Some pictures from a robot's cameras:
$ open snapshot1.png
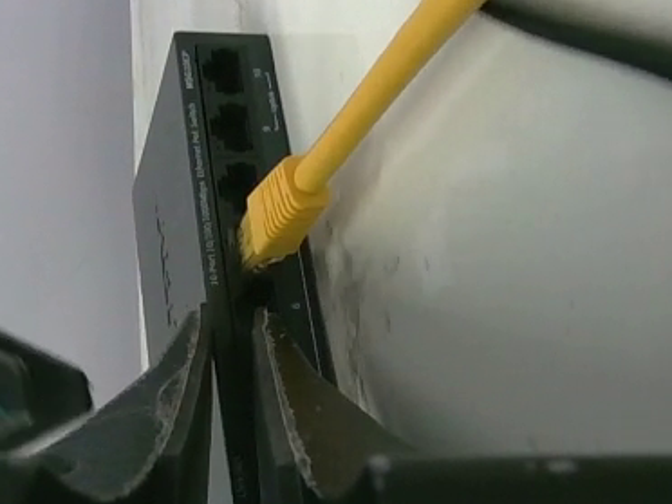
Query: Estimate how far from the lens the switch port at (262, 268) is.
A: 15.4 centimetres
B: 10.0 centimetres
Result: A
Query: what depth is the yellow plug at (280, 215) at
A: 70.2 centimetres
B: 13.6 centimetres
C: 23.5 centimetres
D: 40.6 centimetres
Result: B
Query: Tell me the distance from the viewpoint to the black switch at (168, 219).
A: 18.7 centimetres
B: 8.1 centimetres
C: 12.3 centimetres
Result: A
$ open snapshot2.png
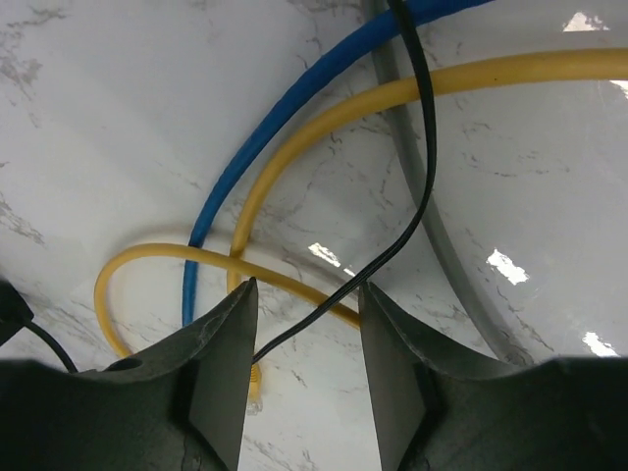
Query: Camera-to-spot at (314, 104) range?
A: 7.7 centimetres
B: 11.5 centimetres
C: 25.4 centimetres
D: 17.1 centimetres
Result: B
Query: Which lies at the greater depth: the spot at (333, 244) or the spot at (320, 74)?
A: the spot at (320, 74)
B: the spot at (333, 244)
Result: B
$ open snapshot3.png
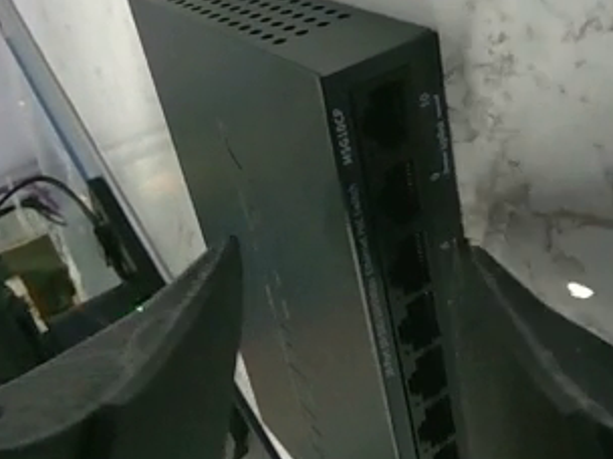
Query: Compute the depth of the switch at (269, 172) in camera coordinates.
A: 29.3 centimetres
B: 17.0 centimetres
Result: B
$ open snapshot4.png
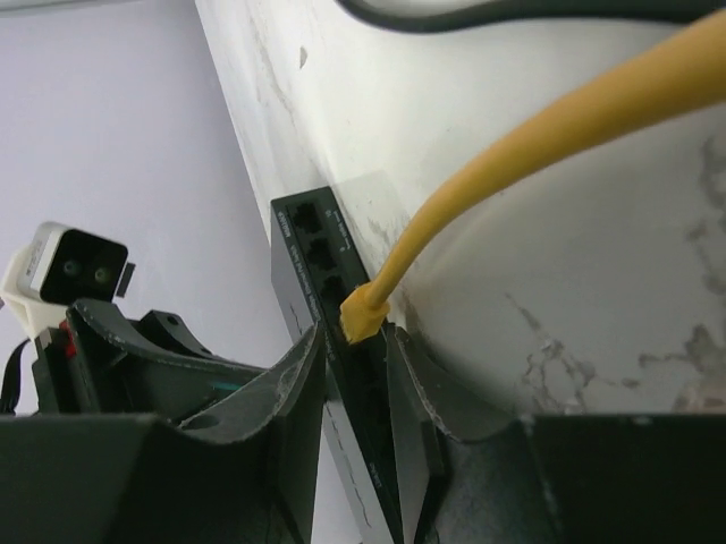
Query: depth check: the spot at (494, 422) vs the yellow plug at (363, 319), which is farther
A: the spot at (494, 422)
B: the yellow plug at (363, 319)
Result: B
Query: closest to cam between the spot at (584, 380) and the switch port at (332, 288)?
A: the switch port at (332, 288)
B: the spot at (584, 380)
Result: B
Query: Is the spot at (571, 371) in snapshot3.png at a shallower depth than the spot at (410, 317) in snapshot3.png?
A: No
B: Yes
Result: B
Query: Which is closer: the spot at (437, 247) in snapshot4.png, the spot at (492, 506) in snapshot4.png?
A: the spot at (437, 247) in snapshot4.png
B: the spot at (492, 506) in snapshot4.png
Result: B
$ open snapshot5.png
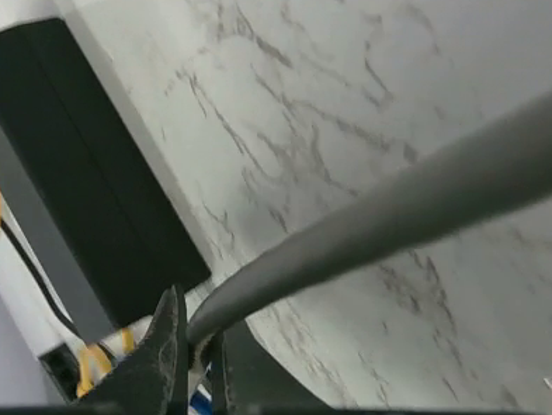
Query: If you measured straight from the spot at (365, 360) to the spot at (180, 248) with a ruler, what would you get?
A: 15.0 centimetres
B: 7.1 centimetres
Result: B
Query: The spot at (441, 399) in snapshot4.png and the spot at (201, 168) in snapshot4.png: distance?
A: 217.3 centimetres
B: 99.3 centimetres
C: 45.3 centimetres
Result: C
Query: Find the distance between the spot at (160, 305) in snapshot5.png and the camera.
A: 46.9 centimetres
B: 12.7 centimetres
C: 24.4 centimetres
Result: B
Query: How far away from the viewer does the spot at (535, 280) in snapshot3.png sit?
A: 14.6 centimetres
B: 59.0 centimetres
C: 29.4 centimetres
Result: A
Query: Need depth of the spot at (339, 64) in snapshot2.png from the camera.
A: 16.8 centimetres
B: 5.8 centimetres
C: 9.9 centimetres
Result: C
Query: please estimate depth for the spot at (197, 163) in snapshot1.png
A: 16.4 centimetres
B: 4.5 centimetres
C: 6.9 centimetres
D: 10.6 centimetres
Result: A
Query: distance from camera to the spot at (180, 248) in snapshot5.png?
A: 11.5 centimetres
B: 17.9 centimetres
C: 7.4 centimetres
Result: B
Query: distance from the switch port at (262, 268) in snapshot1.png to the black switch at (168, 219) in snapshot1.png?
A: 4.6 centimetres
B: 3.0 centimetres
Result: A
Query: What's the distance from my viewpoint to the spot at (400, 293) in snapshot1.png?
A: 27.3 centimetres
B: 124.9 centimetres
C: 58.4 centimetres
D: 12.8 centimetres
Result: D
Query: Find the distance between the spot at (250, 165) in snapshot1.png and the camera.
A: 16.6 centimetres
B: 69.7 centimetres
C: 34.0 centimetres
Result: A
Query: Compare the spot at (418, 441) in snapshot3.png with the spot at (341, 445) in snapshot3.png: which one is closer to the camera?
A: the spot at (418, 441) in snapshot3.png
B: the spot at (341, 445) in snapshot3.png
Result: A
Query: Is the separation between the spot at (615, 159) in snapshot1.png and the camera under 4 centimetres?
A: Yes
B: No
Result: B
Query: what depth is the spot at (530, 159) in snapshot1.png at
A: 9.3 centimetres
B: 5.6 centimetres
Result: A
